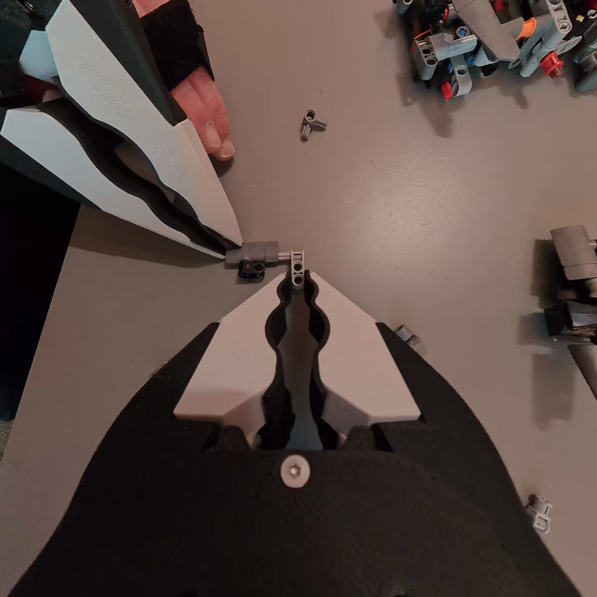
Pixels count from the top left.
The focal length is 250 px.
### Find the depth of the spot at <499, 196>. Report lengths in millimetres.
Depth: 154 millimetres.

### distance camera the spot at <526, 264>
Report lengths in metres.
Its depth is about 0.150 metres.

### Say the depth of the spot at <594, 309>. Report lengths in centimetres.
Roughly 12.3 centimetres.

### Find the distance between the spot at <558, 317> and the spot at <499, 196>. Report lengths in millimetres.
Best guess: 78 millimetres.

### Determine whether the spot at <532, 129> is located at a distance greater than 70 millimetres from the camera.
Yes

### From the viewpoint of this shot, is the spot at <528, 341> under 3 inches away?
No

